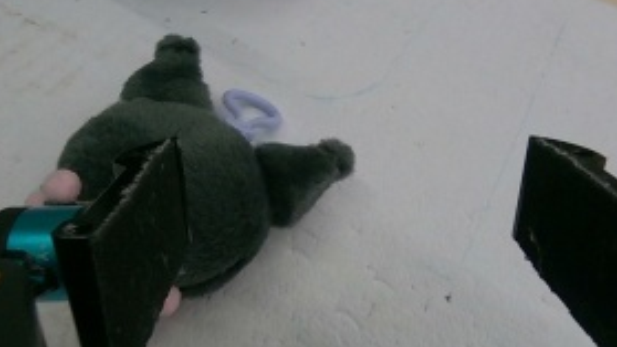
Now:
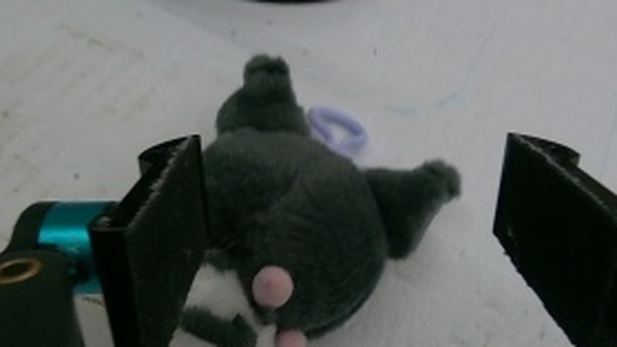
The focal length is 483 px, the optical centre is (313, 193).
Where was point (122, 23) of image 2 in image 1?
[59, 5]
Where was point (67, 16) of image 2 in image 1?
out of view
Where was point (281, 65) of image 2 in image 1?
[192, 45]
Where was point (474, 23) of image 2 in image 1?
[403, 21]
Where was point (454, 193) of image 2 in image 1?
[347, 170]
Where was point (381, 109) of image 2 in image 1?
[301, 96]
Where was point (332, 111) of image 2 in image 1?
[250, 95]
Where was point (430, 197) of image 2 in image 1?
[318, 171]
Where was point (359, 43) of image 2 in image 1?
[289, 34]
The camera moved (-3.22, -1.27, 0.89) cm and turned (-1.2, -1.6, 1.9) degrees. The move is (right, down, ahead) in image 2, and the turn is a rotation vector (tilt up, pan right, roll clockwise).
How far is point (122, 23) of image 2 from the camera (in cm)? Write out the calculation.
Match in image 1: (59, 5)
Lens distortion: small
Corrected for the turn = (59, 5) rotated by (1.2, 1.6, -1.9) degrees = (68, 4)
Shift in x = 68 - 122 = -54 px
Pixels from centre = 68 - 313 = -245 px
Depth = (focal length * move right - pixels from centre * move ahead) / shift = (483 * (-3.22) - (-245) * 0.89) / (-54) = (-1555.26 - (-218.05)) / (-54) = -1337.21 / (-54) = 24.8 cm
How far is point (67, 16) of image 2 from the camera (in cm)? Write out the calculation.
Match in image 1: out of view, so can't triangulate
Depth by eye ~ 24.2 cm
